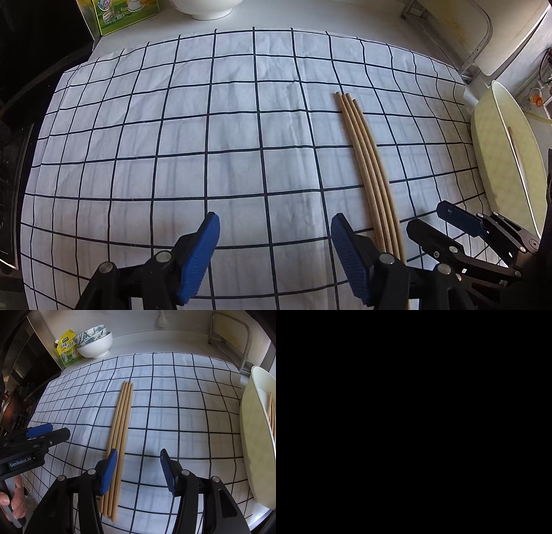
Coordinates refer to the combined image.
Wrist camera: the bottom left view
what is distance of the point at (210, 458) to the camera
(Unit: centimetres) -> Around 11.5 centimetres.
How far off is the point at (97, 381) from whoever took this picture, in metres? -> Around 0.226 metres.
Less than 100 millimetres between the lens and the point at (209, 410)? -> No.
